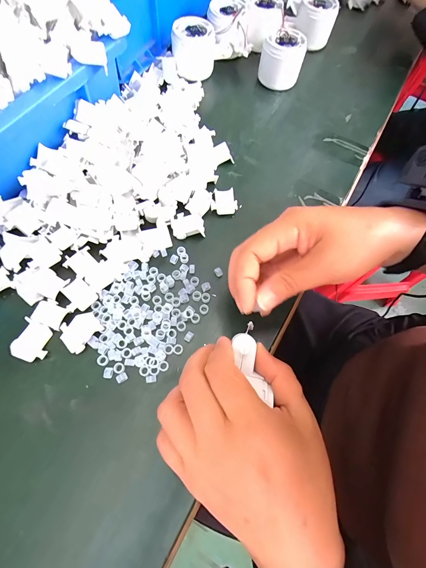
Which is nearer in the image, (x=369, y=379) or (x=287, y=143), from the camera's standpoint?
(x=369, y=379)

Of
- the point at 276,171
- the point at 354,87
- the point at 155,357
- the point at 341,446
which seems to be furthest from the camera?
the point at 354,87

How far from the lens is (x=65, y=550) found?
0.644ft

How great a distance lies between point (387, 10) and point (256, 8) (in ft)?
1.088

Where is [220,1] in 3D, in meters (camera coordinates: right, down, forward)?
(0.010, -0.398, 0.386)

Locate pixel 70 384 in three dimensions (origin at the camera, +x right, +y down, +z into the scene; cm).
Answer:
(-12.2, 8.6, 23.4)

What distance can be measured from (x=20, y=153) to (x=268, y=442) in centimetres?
32.6

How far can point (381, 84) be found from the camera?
0.443 m

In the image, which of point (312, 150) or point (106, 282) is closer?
point (106, 282)

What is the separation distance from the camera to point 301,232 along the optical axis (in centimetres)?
19.8

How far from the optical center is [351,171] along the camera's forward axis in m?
0.347

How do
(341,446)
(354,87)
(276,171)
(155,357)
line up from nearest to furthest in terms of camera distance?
(155,357)
(341,446)
(276,171)
(354,87)

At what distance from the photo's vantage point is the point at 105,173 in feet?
0.948

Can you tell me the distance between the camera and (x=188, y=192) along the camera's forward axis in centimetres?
30.3

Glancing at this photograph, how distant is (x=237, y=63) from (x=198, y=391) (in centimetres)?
49.0

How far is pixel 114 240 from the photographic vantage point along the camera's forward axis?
272mm

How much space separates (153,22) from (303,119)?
234 mm

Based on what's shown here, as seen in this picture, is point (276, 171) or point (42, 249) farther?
point (276, 171)

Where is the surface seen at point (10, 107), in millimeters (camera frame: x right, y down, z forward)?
(-181, -157, 245)

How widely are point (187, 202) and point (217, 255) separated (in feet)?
0.222

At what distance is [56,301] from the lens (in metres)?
0.256

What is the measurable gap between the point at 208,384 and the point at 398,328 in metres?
0.346

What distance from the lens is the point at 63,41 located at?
0.860 ft
